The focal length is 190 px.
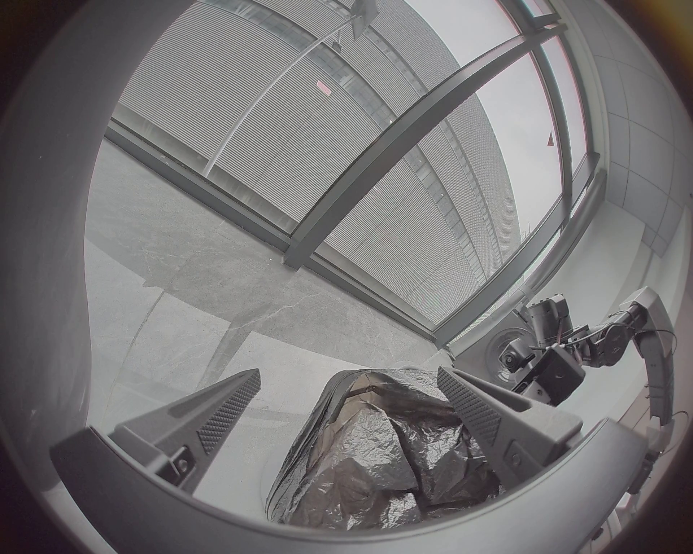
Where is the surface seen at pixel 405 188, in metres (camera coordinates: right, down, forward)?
(0.264, -0.398, 0.751)

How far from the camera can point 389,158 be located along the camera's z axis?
0.564 metres

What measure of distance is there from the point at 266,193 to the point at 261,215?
96 mm

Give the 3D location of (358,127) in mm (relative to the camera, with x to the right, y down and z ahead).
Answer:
(49, -564, 576)

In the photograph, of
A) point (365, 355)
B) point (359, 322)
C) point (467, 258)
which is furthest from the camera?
point (467, 258)

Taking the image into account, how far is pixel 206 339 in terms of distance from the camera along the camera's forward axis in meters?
0.278

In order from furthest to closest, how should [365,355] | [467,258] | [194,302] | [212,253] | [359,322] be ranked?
[467,258]
[359,322]
[365,355]
[212,253]
[194,302]

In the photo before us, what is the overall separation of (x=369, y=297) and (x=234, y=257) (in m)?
0.705

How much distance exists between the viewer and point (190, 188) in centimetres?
49.6

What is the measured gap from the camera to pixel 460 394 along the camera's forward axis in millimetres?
67

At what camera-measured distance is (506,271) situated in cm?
116.7

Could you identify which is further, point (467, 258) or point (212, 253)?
point (467, 258)

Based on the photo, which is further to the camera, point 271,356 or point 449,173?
point 449,173

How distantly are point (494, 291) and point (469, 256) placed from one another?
45.6 cm

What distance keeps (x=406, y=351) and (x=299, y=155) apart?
1047mm

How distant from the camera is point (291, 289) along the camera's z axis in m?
0.604

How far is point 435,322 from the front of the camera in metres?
1.486

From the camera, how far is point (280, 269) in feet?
2.108

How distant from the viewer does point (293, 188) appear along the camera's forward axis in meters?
0.673

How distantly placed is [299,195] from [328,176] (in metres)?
0.140

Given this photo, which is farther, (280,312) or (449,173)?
(449,173)

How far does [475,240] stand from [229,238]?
130.3 cm

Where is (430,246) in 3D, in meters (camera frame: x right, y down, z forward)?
(0.478, -0.179, 0.982)
